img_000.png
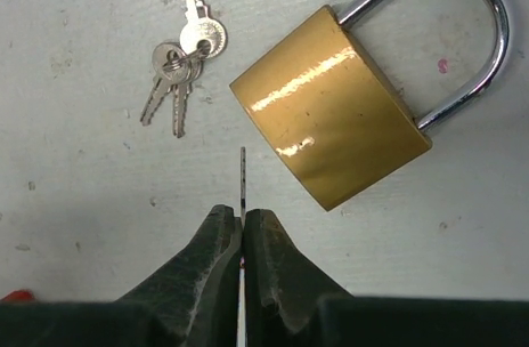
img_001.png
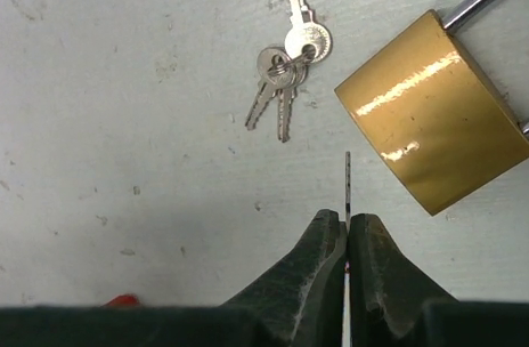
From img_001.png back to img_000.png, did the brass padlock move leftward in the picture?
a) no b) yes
b) yes
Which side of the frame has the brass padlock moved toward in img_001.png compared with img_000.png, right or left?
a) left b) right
b) right
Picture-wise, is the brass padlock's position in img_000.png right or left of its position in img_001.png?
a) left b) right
a) left
